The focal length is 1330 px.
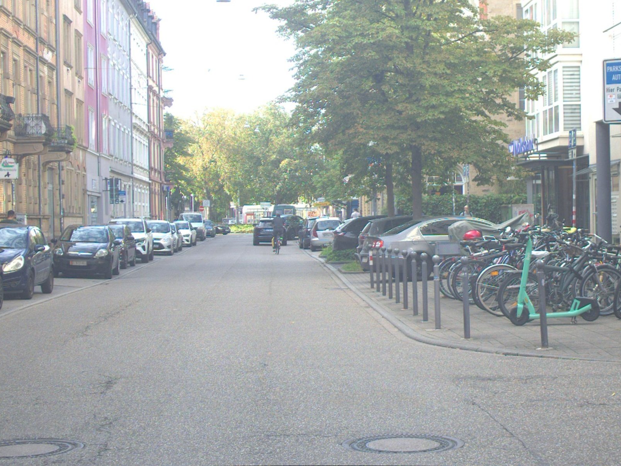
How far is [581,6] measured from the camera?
44729 millimetres

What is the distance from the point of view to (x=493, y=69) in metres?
34.3

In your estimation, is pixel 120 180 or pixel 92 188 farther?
pixel 120 180

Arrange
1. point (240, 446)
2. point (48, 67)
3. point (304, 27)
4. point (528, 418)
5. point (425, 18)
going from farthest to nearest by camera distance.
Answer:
point (48, 67) > point (304, 27) > point (425, 18) > point (528, 418) > point (240, 446)

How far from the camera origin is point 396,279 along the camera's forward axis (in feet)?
84.5

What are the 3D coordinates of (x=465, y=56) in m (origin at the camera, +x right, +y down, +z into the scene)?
(4.06, -4.59, 34.73)

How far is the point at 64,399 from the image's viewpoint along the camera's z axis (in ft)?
37.1

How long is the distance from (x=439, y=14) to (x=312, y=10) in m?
3.58

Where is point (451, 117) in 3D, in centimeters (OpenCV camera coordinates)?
(372, -305, 3518)

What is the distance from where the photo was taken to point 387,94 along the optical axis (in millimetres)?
35625

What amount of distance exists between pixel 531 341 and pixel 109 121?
5885cm

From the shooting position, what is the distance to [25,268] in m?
25.6

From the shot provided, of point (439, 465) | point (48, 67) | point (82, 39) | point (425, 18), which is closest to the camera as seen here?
point (439, 465)

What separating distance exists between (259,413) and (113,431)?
3.95 ft

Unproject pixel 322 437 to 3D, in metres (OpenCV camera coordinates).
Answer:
(0.08, 1.35, 8.80)

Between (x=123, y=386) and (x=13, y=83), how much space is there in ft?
118

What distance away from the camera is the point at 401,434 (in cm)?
893

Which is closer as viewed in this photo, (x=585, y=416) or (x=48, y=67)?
(x=585, y=416)

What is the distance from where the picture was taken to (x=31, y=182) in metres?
50.1

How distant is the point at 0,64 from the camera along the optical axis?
4448cm

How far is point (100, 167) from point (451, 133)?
36969mm

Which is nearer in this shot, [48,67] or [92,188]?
[48,67]

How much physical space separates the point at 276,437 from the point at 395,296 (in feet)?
52.2
